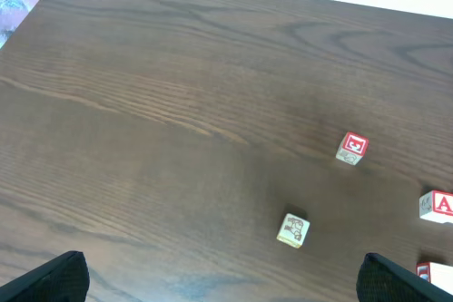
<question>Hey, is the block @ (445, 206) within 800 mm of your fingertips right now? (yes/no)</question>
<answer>Yes</answer>
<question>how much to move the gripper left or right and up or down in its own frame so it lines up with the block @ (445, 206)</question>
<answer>280 mm to the right, 136 mm down</answer>
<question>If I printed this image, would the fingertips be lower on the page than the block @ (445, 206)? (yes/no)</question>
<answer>Yes</answer>
